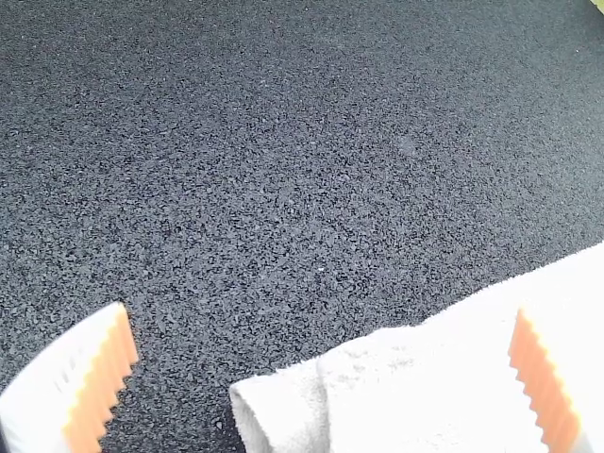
line length pixel (370, 149) to the towel located at (396, 401): 0.160m
sensor-to-pixel (164, 363) distance: 0.185m
point-to-point distance pixel (164, 363)–pixel (450, 362): 0.106m
measured distance pixel (477, 17) to pixel (329, 219): 0.301m
distant one of pixel (102, 188), pixel (450, 362): pixel (102, 188)
